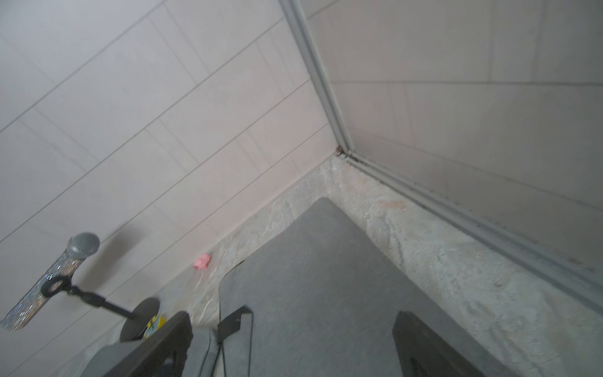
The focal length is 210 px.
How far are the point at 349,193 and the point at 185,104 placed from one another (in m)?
0.41

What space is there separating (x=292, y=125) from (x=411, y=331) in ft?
1.80

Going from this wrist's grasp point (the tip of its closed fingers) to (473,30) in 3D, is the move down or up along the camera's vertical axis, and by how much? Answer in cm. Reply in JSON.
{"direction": "up", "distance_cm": 19.0}

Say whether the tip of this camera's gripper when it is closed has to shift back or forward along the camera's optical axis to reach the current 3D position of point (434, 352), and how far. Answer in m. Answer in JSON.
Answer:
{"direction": "back", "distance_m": 0.027}

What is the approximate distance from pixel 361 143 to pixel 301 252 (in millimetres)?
259

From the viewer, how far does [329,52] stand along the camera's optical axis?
15.65 inches

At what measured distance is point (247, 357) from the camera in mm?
321

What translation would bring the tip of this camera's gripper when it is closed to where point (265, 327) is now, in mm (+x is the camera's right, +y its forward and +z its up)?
(-50, 251, -154)

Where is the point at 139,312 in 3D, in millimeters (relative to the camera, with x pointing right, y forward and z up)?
(-422, 568, -300)

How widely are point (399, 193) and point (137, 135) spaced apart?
57.3cm

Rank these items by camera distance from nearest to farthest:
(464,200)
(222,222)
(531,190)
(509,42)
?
(509,42)
(531,190)
(464,200)
(222,222)

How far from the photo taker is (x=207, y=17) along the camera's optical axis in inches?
16.90

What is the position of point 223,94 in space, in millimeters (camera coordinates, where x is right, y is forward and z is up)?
(-168, 491, 215)

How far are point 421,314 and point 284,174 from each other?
45.5 cm

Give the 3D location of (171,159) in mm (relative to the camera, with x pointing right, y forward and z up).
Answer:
(-299, 506, 76)

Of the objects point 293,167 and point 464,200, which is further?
point 293,167

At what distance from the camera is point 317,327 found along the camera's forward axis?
12.43 inches

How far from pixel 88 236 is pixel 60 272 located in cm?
8.1

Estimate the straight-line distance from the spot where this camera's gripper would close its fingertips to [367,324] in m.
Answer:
0.25

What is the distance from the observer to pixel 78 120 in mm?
429

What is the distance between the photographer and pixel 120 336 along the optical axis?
53.6 centimetres

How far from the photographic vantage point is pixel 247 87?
0.50 meters

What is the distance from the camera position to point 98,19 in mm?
385

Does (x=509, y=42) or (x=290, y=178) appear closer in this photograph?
(x=509, y=42)

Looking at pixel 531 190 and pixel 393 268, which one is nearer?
pixel 531 190

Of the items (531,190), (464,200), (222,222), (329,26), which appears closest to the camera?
(531,190)

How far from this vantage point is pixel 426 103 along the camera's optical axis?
0.921ft
